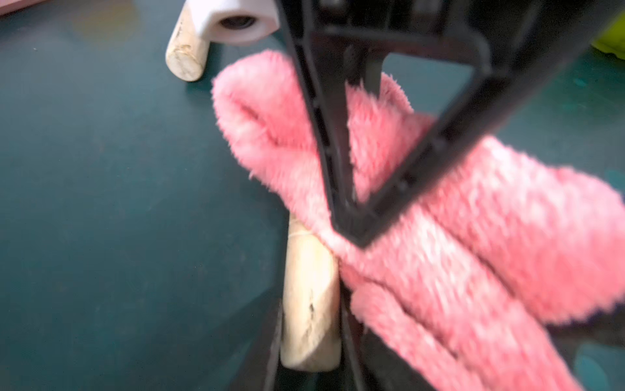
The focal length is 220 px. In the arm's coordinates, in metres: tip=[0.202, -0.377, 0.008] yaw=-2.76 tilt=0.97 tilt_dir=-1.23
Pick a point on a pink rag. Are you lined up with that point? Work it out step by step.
Pink rag: pixel (500, 255)
Going straight down, the gripper lands at: (310, 314)
Error right in the picture ≈ 0.048 m
Error up in the picture ≈ 0.012 m
Picture right, in the arm's axes = (cos(yaw), sin(yaw)) = (cos(-2.76), sin(-2.76)) = (-0.928, -0.372)
Picture up, in the arm's axes = (-sin(yaw), cos(yaw)) = (0.372, -0.928)
Move = error right × picture right + error up × picture up = 0.048 × (-0.928, -0.372) + 0.012 × (0.372, -0.928) = (-0.040, -0.029) m
New position = tip + move = (0.202, -0.377) + (-0.040, -0.029) = (0.162, -0.406) m
Length of the move = √((-0.040)² + (-0.029)²) = 0.049 m
Lined up (within 0.02 m)? 0.049 ≥ 0.02, so no
